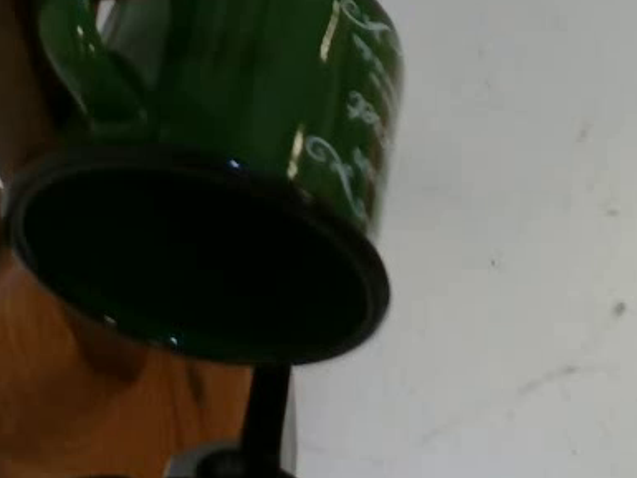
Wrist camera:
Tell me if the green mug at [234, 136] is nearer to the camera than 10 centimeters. No
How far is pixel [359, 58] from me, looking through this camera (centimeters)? 23.0
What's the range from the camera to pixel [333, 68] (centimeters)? 22.2
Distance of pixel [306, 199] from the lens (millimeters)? 205
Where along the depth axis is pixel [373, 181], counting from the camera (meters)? 0.226
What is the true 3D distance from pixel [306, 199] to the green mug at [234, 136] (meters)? 0.020
